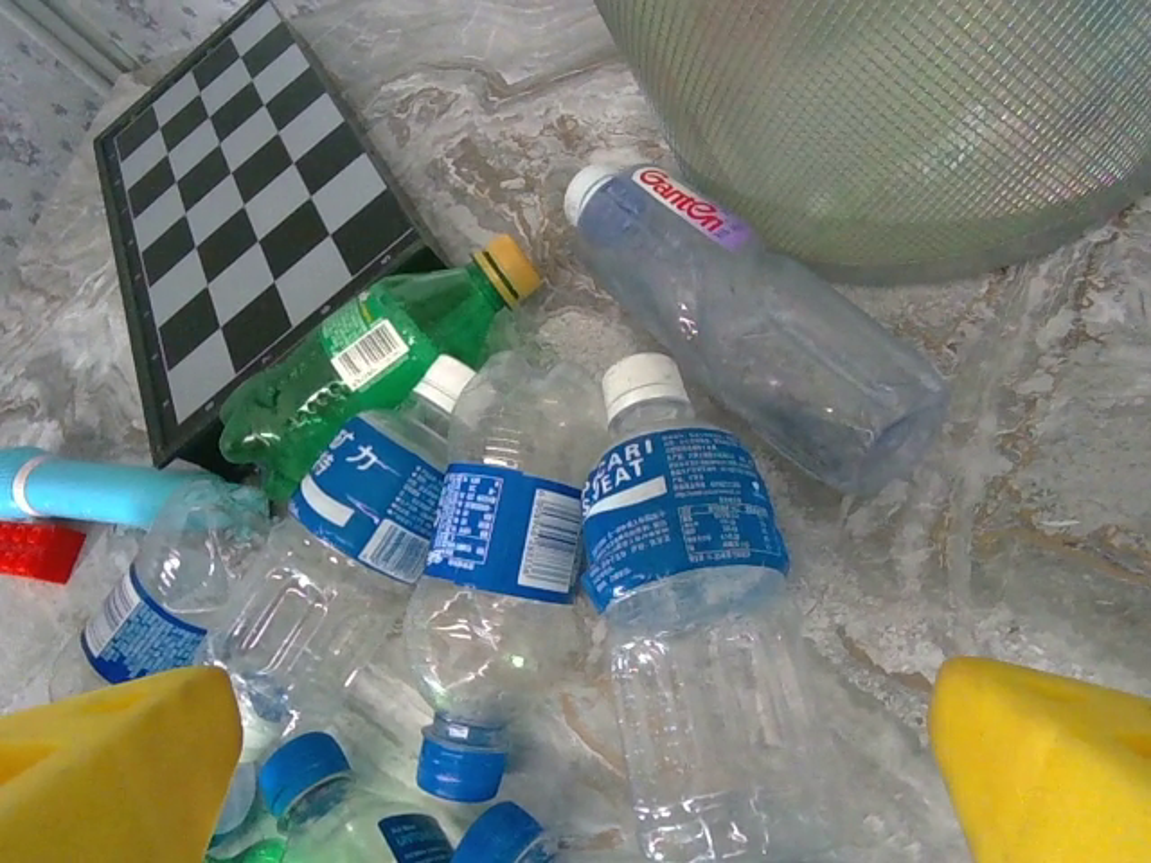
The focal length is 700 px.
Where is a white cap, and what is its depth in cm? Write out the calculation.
Pixel: (637, 378)
Endpoints: (603, 392), (678, 373)
Apparent size = √((678 - 603)² + (392 - 373)²) = 77 px
Real size ≈ 2.8 cm
Distance = focal length · real size / apparent size = 700 · 2.8 / 77 = 25.5 cm
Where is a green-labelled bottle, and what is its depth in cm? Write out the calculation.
Pixel: (362, 360)
Endpoints: (230, 459), (524, 257)
Apparent size = √((524 - 230)² + (459 - 257)²) = 357 px
Real size ≈ 16.0 cm
Distance = focal length · real size / apparent size = 700 · 16.0 / 357 = 31.4 cm
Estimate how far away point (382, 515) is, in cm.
26.5
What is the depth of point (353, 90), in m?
0.50
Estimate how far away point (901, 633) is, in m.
0.23
